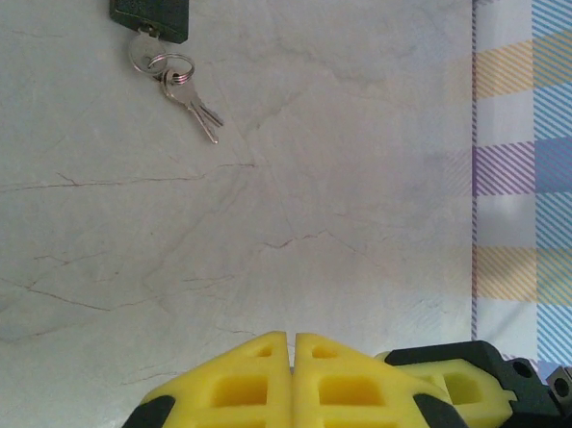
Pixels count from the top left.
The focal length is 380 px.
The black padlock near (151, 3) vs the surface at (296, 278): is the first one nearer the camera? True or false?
True
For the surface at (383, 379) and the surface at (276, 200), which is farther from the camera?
The surface at (276, 200)
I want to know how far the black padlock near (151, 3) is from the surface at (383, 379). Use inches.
6.4 in
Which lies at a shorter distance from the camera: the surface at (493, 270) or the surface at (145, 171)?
The surface at (145, 171)
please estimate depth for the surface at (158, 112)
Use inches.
6.7 in
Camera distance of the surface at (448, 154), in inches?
19.5 in
